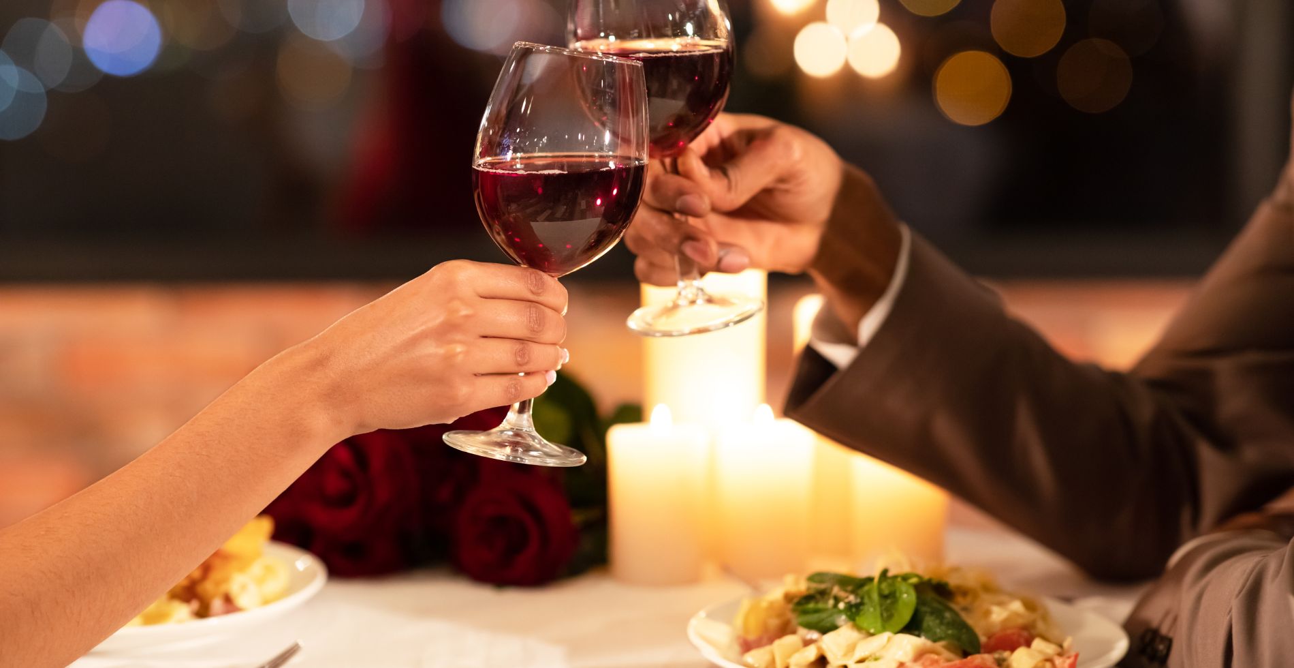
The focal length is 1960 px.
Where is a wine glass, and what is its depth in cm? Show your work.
Position in the image: (556, 185)
Edges: (514, 461), (576, 53)
Size in the image = √((576 − 514)² + (461 − 53)²) = 413 px
Actual size ≈ 21.5 cm
Distance = focal length × actual size ÷ size in the image = 1960 × 21.5 ÷ 413 = 102.0 cm
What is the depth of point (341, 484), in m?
1.321
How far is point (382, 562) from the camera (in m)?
1.337
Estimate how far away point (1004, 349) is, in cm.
134.6
